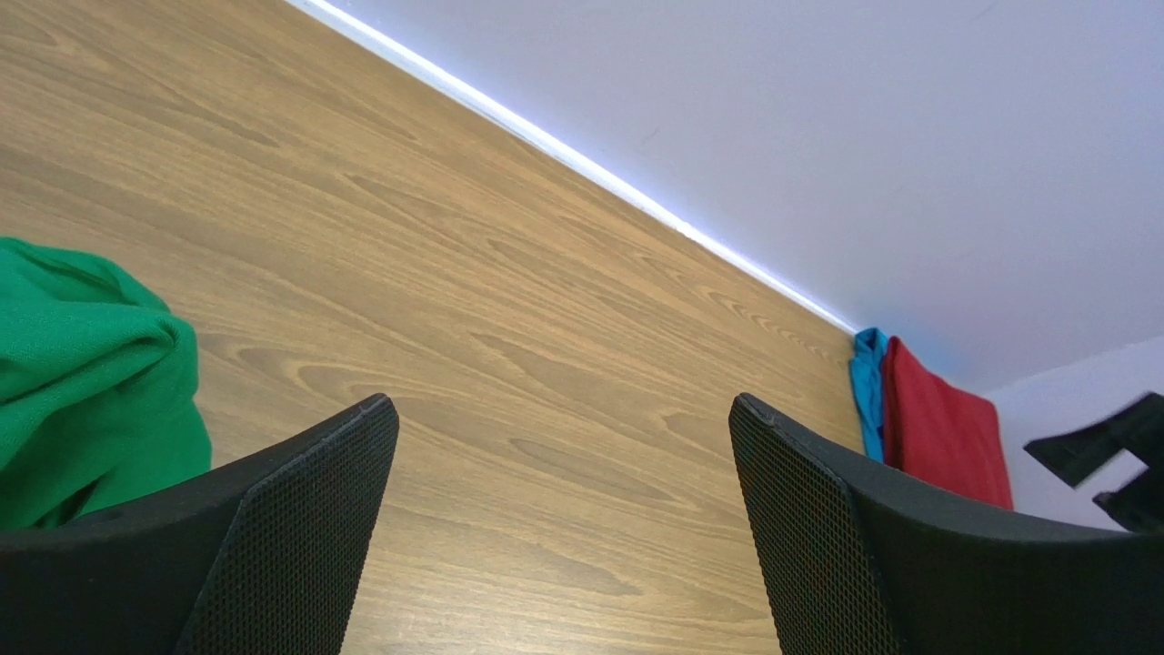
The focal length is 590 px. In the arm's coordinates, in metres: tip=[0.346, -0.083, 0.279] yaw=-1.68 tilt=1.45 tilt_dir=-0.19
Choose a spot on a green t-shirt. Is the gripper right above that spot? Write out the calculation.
Green t-shirt: at (82, 382)
Spot straight below the gripper: (322, 571)
Error right in the picture ≈ -0.105 m
Error up in the picture ≈ 0.008 m
Picture right, in the arm's axes = (cos(yaw), sin(yaw)) = (cos(-1.68), sin(-1.68)) = (-0.109, -0.994)
Picture up, in the arm's axes = (-sin(yaw), cos(yaw)) = (0.994, -0.109)
Move = error right × picture right + error up × picture up = -0.105 × (-0.109, -0.994) + 0.008 × (0.994, -0.109) = (0.019, 0.103) m
New position = tip + move = (0.346, -0.083) + (0.019, 0.103) = (0.365, 0.020) m
Length of the move = √(0.019² + 0.103²) = 0.105 m
Lined up (within 0.02 m)? 0.105 ≥ 0.02, so no
